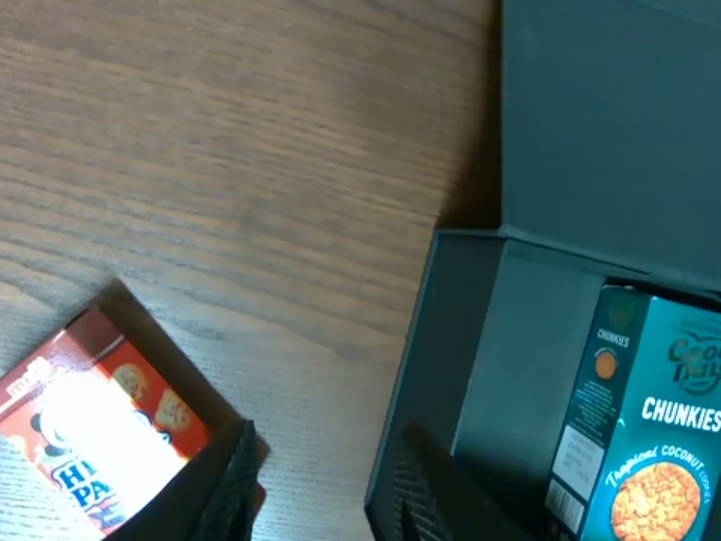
Query: How much left-right adjustment before the fingers are lined up with the box at (670, 353), in millimeters? Roughly is fine. Say it as you would aloud.
Result: right by one hundred ninety-seven millimetres
Query: Compute the distance along the gripper's forward axis from the finger tips to the box at (670, 353). In millimeters, please. Roughly is fine. Say it as you would aloud.
Result: one hundred fifty-four millimetres
